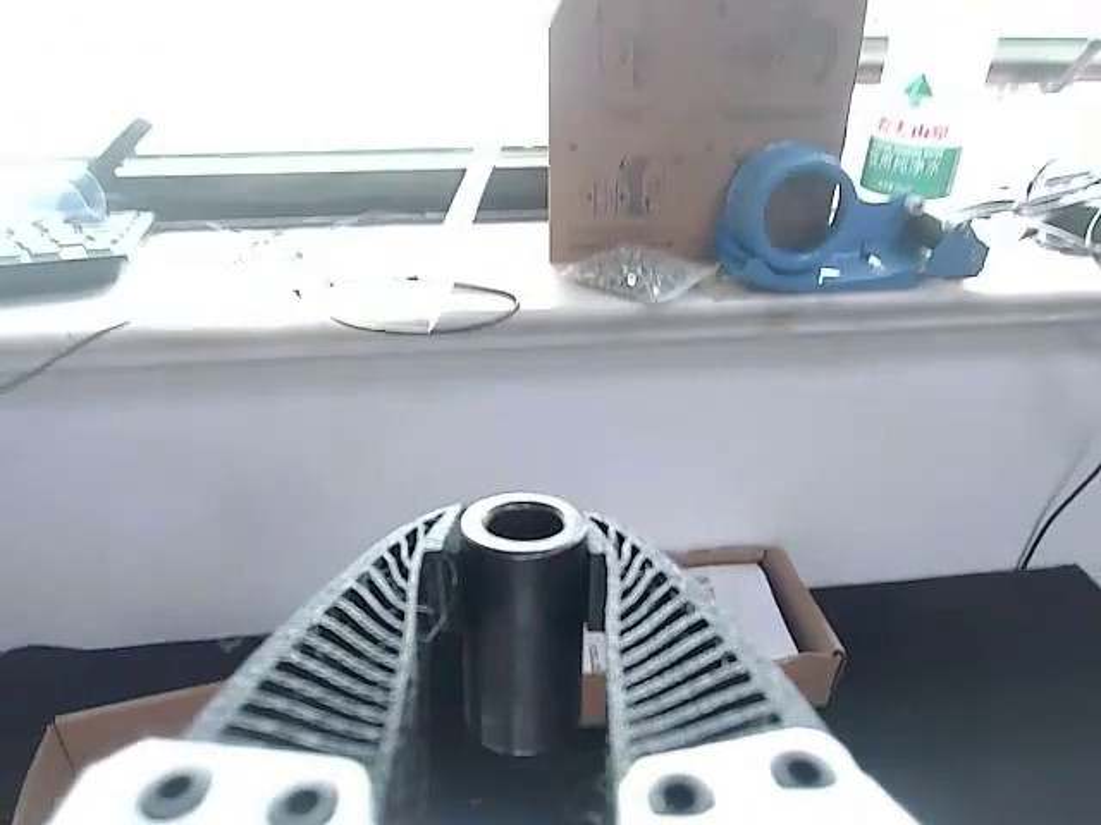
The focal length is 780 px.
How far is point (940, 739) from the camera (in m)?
0.501
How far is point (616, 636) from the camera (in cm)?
10.3
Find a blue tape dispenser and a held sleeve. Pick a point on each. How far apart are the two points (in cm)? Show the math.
Blue tape dispenser: pixel (824, 213), depth ≈ 47.7 cm
Held sleeve: pixel (522, 653), depth ≈ 12.5 cm
Difference across the image ≈ 23.2 cm
Depth difference = 47.7 − 12.5 = 35.2 cm
Distance = √(difference across the image² + depth difference²) = √(23.2² + 35.2²) = 42.2 cm
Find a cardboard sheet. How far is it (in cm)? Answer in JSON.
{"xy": [706, 121], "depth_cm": 46.3}
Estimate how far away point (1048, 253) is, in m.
0.498
